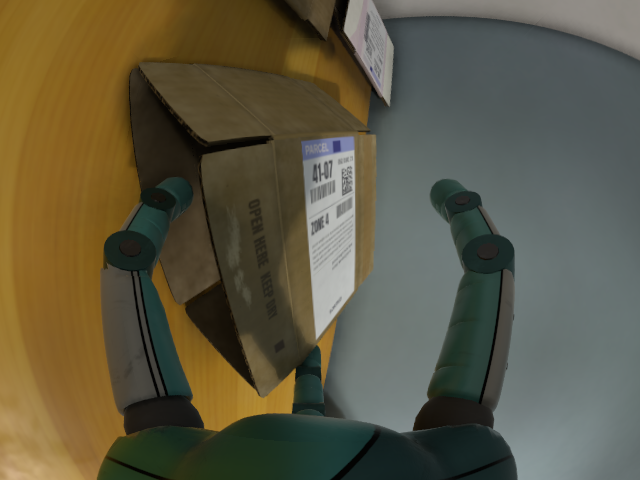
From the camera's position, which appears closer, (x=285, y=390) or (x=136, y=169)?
(x=136, y=169)

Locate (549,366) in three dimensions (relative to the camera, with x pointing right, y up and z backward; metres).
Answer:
(0.329, -0.181, -0.232)

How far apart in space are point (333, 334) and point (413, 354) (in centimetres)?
12.5

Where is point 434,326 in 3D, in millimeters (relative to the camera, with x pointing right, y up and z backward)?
(160, -121, -323)

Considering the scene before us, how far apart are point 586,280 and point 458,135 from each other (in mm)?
282

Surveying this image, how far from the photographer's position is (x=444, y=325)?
1.037 feet

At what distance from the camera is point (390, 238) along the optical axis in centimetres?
35.8

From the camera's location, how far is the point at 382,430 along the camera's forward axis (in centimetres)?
2.7

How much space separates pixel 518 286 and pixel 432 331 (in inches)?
5.40

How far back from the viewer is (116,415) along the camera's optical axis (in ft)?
0.31

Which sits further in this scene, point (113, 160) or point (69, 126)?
point (113, 160)

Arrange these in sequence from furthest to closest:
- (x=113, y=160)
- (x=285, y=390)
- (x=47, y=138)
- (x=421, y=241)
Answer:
1. (x=421, y=241)
2. (x=285, y=390)
3. (x=113, y=160)
4. (x=47, y=138)

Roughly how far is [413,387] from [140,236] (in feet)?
1.31

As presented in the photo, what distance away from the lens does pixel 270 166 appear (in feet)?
0.34

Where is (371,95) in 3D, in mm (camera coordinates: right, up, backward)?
(84, 237, -372)

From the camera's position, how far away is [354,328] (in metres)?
0.38

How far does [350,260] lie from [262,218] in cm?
11.2

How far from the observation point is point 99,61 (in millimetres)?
67

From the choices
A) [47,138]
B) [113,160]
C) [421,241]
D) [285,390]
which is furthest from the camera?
[421,241]

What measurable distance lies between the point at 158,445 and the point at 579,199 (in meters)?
0.44

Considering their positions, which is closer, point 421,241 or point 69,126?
point 69,126

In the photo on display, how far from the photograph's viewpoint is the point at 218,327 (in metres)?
0.14

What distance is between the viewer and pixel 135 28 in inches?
2.92
